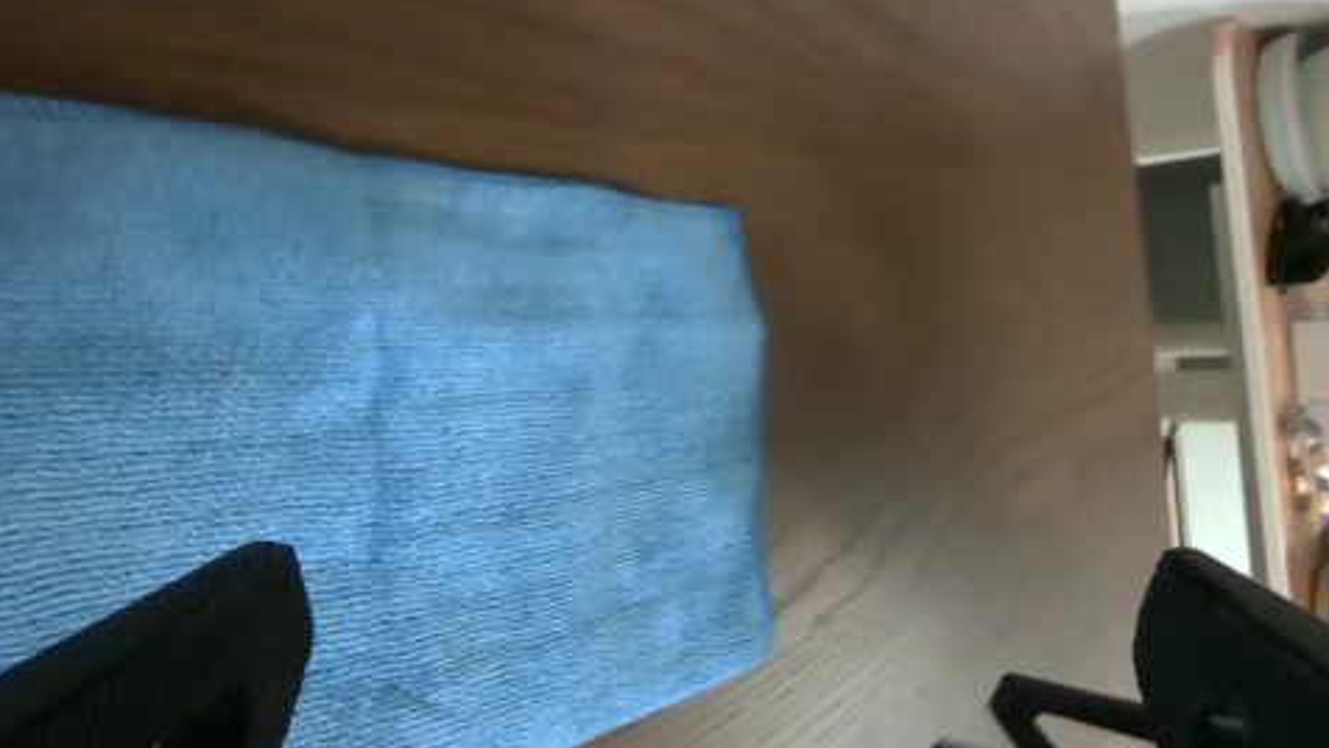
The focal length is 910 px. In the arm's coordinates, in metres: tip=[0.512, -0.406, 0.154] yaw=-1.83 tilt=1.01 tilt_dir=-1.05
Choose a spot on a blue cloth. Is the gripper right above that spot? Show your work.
Blue cloth: pixel (194, 339)
Spot straight below the gripper: (168, 505)
Gap right in the image ≈ 0.001 m
Gap up in the image ≈ 0.036 m
Image right, in the arm's axes = (cos(yaw), sin(yaw)) = (cos(-1.83), sin(-1.83)) = (-0.256, -0.967)
Image up, in the arm's axes = (-sin(yaw), cos(yaw)) = (0.967, -0.256)
Move = gap right · image right + gap up · image up = 0.001 · (-0.256, -0.967) + 0.036 · (0.967, -0.256) = (0.035, -0.010) m
Goal = tip + move = (0.512, -0.406) + (0.035, -0.010) = (0.547, -0.416) m
Distance to move = √(0.035² + (-0.010)²) = 0.036 m
Lined up (within 0.02 m)? 0.036 ≥ 0.02, so no
